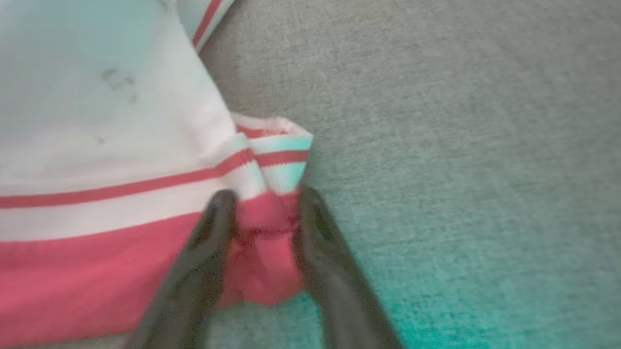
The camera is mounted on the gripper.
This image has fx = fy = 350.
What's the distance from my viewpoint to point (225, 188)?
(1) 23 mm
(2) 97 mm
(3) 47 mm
2

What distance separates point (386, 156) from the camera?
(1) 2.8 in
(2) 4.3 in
2

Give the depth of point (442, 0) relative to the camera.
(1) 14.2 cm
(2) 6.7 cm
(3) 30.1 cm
1

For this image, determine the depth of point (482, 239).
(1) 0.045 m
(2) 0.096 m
2

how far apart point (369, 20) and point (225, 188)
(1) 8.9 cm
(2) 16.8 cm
1

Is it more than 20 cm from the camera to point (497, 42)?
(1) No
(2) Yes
1

